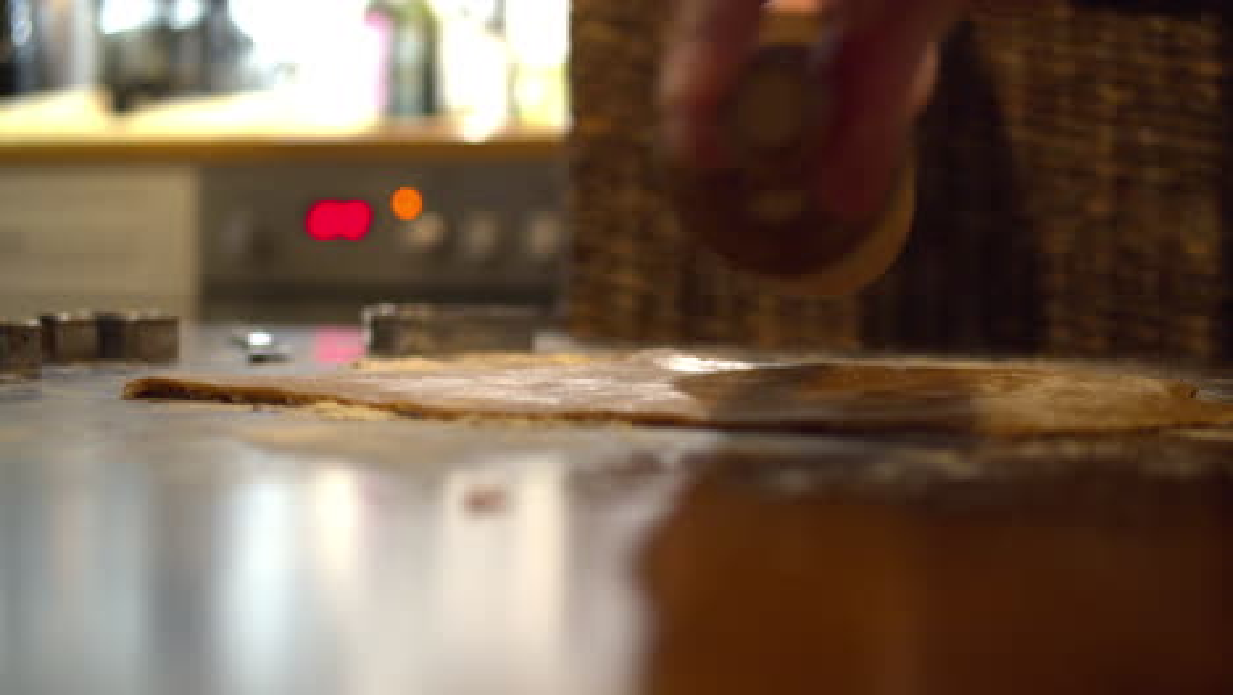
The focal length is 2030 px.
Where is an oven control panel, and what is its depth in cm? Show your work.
Location: (380, 235)
Opposite edges: (201, 243), (565, 227)
Size in the image = √((565 - 201)² + (243 - 227)²) = 364 px
True size ≈ 48.0 cm
Distance from the camera = focal length × true size / size in the image = 2030 × 48.0 / 364 = 267.7 cm
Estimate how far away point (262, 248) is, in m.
2.725
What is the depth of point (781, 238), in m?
1.281
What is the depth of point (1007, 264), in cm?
198.8
